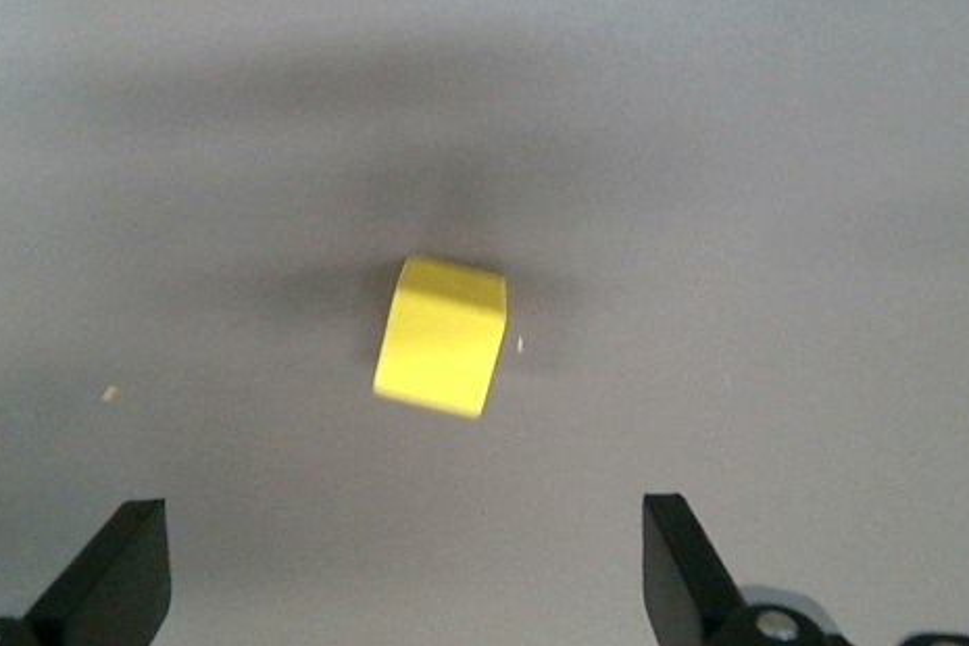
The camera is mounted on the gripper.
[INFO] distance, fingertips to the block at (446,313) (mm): 182
